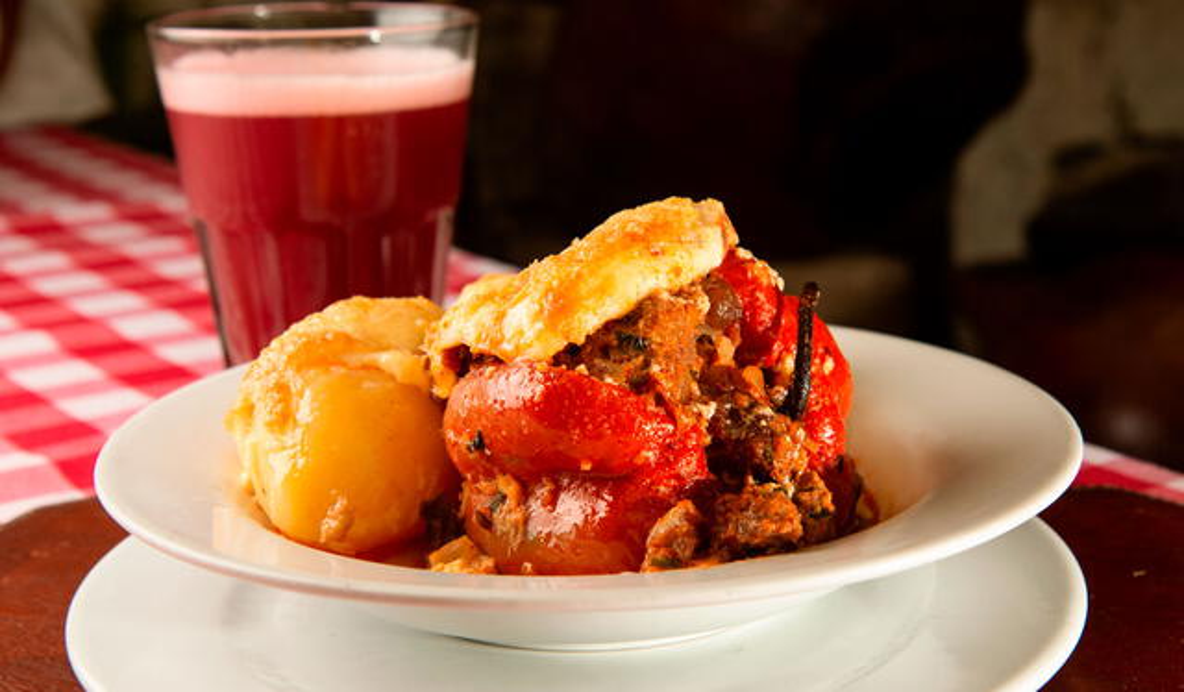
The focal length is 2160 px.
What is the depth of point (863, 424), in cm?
51.2
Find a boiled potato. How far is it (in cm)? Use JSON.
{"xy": [345, 426], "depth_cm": 47.5}
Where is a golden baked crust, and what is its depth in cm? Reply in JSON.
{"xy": [583, 284], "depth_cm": 44.1}
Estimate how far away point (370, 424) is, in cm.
47.5
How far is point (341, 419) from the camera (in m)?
0.476
